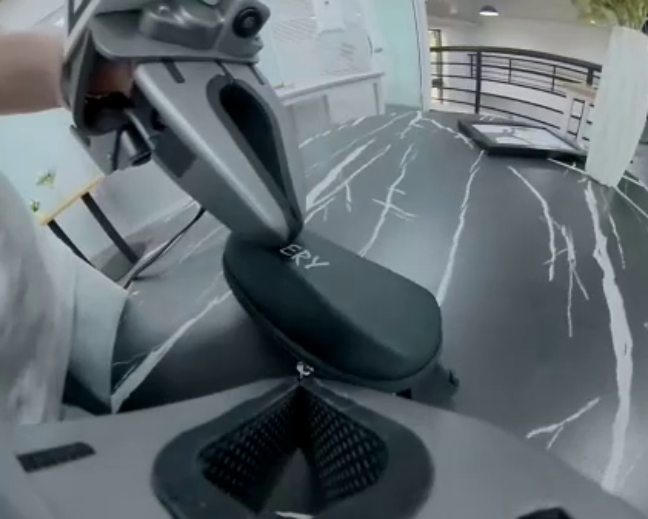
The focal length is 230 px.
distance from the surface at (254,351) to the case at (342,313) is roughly 0.088 m
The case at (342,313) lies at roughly 0.091 m from the camera.
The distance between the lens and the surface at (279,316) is 0.104 m.
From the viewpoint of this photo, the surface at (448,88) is 2.809 m away.
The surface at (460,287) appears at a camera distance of 0.154 m.
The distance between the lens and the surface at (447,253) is 0.178 m.
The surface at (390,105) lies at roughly 2.871 m from the camera.
